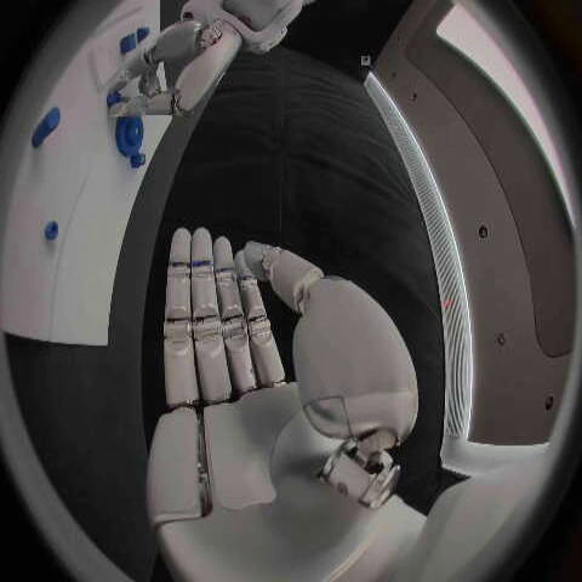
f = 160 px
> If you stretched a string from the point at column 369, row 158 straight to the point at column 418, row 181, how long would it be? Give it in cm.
About 64.5 cm
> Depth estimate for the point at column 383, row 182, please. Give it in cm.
About 110.2 cm
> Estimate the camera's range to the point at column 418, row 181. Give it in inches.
About 47.2 in
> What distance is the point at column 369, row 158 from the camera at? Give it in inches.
About 44.7 in
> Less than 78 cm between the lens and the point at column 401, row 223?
No
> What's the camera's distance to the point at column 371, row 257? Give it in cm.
About 87.5 cm
